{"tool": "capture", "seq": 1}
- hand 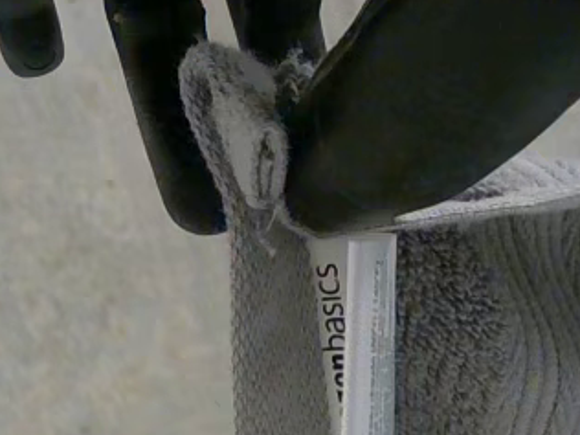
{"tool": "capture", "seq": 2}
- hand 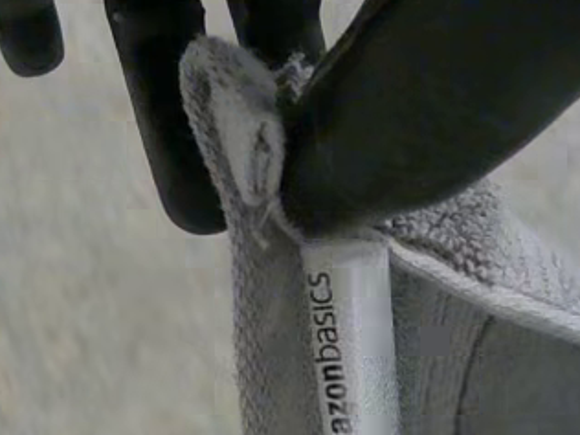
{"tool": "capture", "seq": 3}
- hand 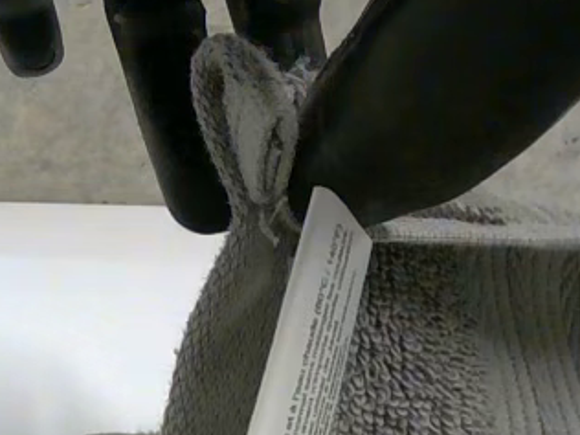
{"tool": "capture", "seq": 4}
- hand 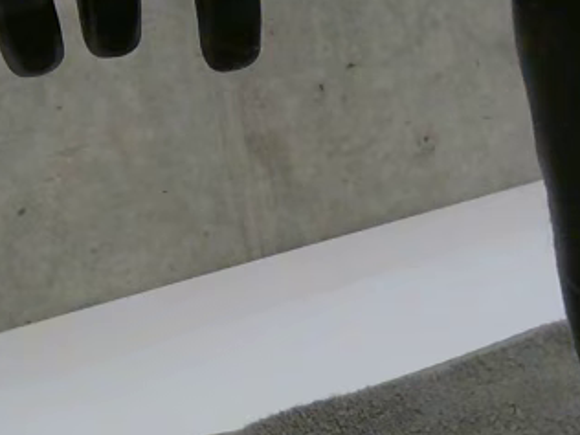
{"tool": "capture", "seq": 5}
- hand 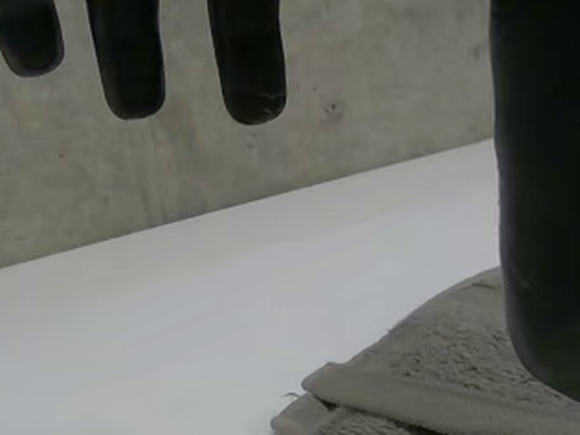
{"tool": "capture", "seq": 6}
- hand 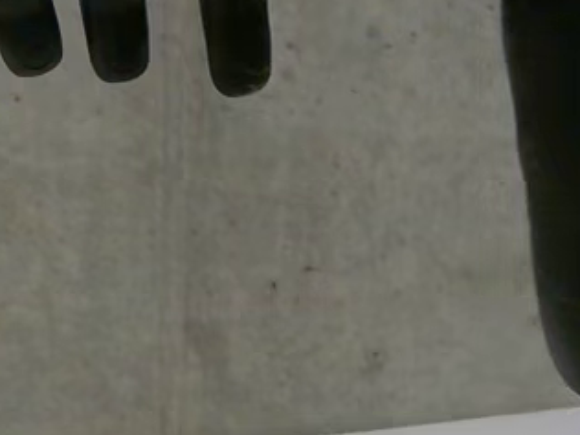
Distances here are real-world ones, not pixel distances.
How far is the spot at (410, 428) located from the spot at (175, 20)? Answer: That's roughly 46.6cm.
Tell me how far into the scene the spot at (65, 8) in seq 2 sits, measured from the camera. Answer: Around 58.6cm.
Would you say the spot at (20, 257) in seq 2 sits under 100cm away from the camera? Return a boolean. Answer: True
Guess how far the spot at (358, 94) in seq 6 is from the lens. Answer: 72.7cm or so.
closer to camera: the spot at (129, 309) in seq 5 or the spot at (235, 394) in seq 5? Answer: That's the spot at (235, 394) in seq 5.
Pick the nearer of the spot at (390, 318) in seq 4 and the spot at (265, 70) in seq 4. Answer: The spot at (390, 318) in seq 4 is closer to the camera.
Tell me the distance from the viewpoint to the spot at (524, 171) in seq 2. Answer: Roughly 77.5cm.
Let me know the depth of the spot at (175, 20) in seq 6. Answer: I'd say 65.0cm.
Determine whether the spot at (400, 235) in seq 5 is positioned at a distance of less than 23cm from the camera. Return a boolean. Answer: False
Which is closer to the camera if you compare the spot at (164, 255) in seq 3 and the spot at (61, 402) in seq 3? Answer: That would be the spot at (61, 402) in seq 3.
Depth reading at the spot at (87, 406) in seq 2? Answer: 55.4cm, roughly.
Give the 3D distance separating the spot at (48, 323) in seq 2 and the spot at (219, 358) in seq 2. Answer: Approximately 14.5cm.
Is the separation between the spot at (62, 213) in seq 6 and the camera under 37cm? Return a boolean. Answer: False
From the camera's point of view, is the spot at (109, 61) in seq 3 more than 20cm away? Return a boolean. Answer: True
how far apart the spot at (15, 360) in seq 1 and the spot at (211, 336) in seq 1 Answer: approx 18.5cm
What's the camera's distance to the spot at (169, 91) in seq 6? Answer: Approximately 64.7cm.
